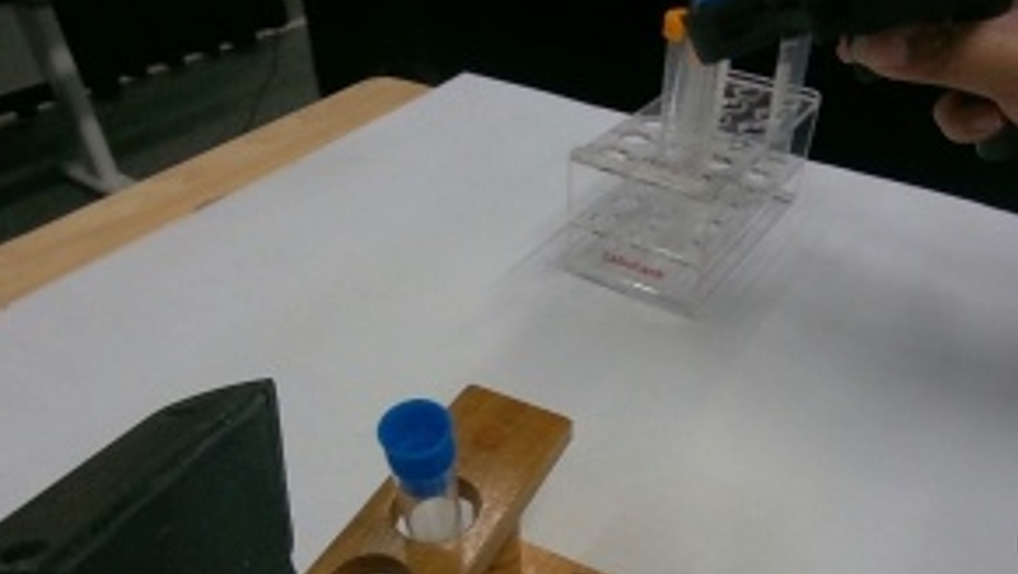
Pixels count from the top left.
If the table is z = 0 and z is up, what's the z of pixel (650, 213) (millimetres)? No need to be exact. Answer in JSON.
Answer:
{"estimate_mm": 38}
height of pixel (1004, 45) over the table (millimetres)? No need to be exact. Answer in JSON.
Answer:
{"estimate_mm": 155}
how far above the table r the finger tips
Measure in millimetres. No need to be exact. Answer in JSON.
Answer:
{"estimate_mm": 160}
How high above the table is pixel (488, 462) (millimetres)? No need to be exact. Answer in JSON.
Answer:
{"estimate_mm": 85}
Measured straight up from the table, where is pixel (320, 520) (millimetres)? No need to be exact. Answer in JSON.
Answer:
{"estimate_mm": 0}
